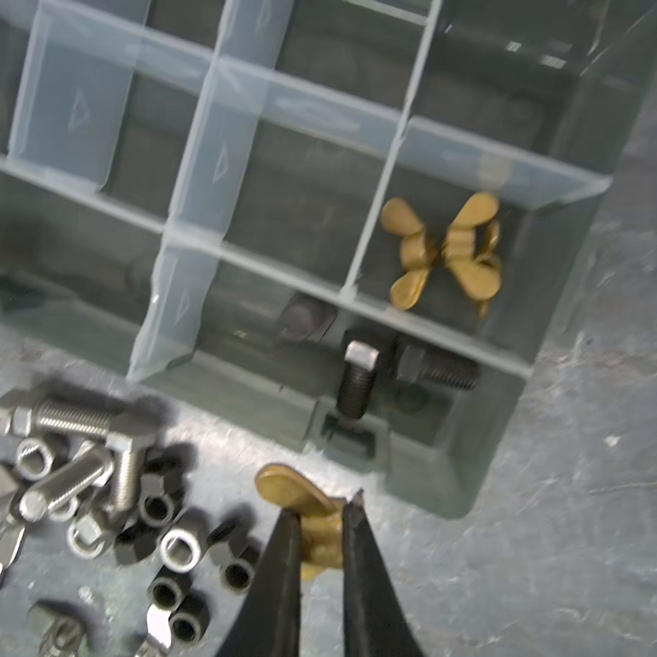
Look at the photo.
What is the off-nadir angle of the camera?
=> 10°
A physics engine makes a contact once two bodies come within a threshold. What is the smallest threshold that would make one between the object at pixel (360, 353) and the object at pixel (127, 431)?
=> 11 centimeters
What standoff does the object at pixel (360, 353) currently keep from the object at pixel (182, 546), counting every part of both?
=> 13 centimeters
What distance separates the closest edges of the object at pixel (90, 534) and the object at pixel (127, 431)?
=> 4 centimeters
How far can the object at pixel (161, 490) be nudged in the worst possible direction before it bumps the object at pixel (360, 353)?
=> 11 centimeters
